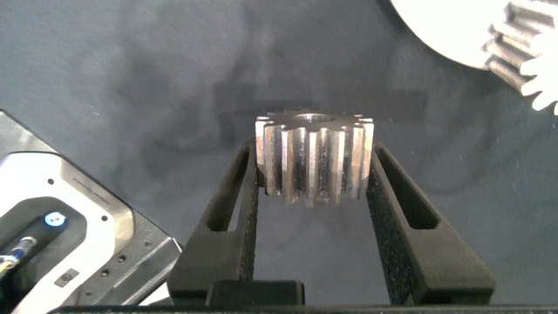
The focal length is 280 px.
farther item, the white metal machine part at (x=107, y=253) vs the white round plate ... white metal machine part
